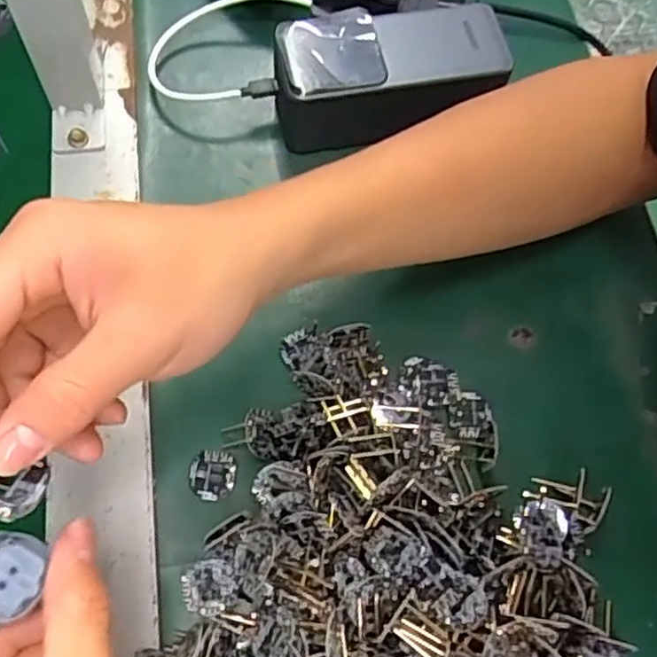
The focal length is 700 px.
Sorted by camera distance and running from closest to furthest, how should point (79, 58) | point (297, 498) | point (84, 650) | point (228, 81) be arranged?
point (84, 650)
point (297, 498)
point (79, 58)
point (228, 81)

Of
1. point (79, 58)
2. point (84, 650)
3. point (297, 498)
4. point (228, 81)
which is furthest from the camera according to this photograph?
point (228, 81)

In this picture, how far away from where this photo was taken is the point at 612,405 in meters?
0.372

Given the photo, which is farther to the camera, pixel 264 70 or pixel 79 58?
pixel 264 70

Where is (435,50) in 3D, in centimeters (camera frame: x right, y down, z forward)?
(5.9, -15.5, 38.9)

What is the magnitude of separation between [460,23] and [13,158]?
0.280 meters

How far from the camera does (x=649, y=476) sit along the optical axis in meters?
0.359

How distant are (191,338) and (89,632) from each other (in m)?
0.094

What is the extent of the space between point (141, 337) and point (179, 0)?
0.321 m

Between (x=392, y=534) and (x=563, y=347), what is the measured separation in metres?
0.144

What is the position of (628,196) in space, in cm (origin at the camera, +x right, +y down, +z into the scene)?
(15.6, -6.9, 36.7)

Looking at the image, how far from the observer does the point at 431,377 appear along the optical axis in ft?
1.206

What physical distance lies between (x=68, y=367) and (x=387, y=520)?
16.6 centimetres

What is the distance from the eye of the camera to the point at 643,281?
0.396 metres

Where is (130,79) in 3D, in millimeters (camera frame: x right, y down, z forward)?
(-122, -153, 429)

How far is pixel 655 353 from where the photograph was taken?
0.380m

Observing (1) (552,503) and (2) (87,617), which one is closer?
(2) (87,617)

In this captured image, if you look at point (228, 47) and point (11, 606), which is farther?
point (228, 47)

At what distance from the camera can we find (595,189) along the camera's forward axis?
0.348m

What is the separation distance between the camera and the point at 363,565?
30.5 centimetres

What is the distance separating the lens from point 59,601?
214 mm

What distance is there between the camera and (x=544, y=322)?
385 millimetres

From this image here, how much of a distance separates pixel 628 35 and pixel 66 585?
3.596 feet
